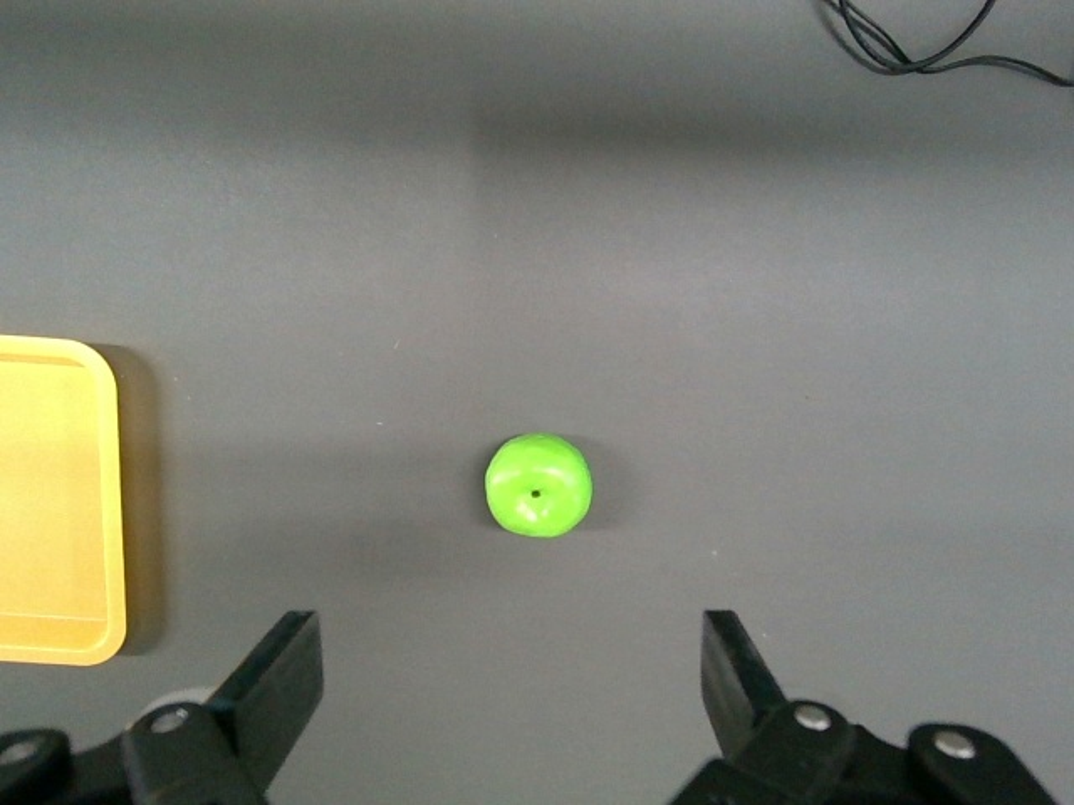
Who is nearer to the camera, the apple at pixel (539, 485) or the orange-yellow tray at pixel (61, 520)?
That would be the apple.

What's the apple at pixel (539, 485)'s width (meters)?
I'd say 0.076 meters.

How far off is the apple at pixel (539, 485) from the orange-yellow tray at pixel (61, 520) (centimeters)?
It comes to 40.7 centimeters.

